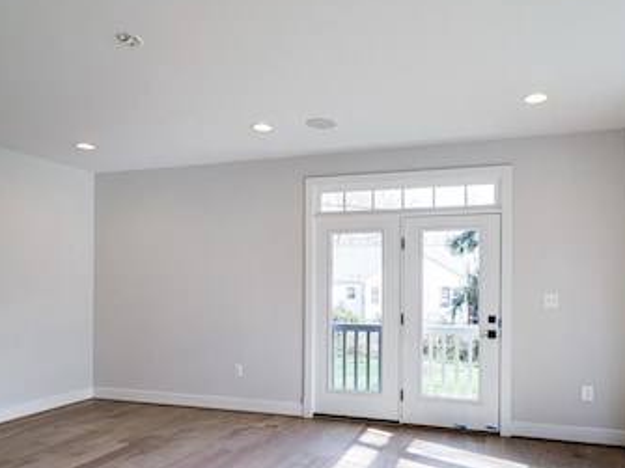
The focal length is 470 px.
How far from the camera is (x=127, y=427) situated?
4342 millimetres

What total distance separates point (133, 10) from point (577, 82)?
258cm

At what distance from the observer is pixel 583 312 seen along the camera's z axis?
12.3 feet

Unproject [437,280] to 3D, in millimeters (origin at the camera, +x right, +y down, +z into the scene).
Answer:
(1180, 451, 4266)

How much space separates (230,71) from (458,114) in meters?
1.71

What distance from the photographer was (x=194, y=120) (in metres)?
3.93

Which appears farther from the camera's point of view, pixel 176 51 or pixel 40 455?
pixel 40 455

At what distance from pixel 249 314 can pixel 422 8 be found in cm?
346

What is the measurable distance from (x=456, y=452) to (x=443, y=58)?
9.28 feet

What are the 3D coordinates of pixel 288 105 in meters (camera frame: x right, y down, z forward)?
(-0.15, -0.90, 3.54)

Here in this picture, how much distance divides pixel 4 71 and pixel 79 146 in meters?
1.61

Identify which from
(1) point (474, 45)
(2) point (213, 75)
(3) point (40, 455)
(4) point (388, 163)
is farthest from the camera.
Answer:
(4) point (388, 163)

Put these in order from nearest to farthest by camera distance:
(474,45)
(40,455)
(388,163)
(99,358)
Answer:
(474,45) < (40,455) < (388,163) < (99,358)

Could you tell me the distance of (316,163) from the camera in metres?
4.83

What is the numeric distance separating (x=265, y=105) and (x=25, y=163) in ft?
9.73

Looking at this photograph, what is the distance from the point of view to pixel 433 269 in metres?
4.29

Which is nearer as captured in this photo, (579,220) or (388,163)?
(579,220)

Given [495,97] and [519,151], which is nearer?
[495,97]

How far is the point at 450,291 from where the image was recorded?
421 cm

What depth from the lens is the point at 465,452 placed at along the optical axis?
346cm

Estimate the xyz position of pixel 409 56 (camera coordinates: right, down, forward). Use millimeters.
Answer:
(566, -981, 2747)

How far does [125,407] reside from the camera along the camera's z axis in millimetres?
5105

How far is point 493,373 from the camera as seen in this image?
395cm
